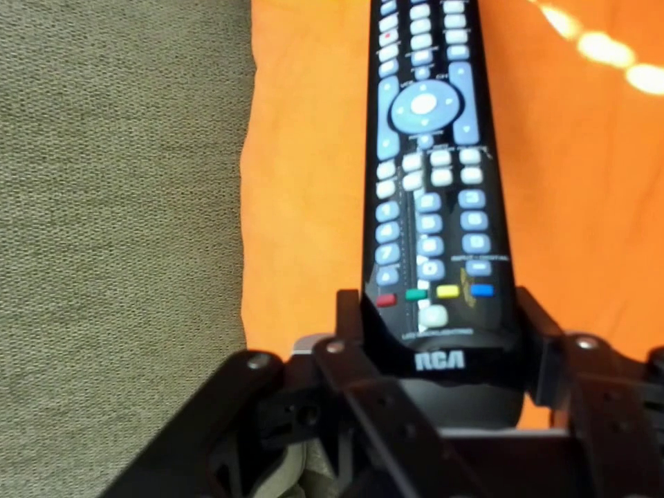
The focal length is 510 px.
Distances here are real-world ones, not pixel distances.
Question: How long would a straight line from point (97, 317) to point (23, 265) be? No need to be exact.
Answer: 62 millimetres.

Question: How long would a straight line from point (114, 417) to point (569, 232) be? No need to be exact.
Answer: 350 millimetres.

Question: How long would a straight line from point (176, 477) to point (80, 93) be? No need to be exact.
Answer: 348 millimetres.

